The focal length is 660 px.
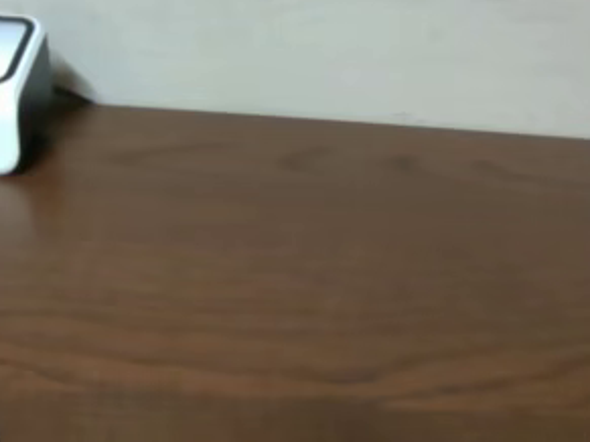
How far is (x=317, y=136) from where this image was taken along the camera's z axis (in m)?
0.57

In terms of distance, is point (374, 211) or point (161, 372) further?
point (374, 211)

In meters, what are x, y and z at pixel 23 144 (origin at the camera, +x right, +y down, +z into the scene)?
(-0.196, -0.055, 0.481)

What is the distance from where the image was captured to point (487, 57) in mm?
566

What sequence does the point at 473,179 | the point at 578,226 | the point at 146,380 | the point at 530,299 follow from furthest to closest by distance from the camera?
1. the point at 473,179
2. the point at 578,226
3. the point at 530,299
4. the point at 146,380

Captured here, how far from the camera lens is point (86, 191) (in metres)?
0.47

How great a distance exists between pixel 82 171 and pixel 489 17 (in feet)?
1.16

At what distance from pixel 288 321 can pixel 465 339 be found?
3.84 inches

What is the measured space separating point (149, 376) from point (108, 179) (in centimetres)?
20.4

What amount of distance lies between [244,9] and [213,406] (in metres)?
0.36

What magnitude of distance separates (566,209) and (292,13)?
0.897ft

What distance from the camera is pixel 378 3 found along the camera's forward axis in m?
0.55

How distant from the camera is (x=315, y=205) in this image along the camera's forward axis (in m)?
0.47

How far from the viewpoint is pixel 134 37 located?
570 mm

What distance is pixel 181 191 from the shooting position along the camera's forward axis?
47.8 cm

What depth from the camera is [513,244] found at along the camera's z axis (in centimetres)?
44.4

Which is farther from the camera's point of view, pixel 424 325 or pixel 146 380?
pixel 424 325

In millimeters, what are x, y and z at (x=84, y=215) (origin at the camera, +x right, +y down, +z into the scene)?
(-140, -3, 445)

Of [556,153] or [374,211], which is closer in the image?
[374,211]

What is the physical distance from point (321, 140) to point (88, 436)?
33.8 centimetres

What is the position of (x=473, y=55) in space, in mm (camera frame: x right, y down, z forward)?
(156, -144, 565)

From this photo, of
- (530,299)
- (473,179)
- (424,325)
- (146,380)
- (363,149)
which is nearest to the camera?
(146,380)

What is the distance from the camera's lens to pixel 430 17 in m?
0.55
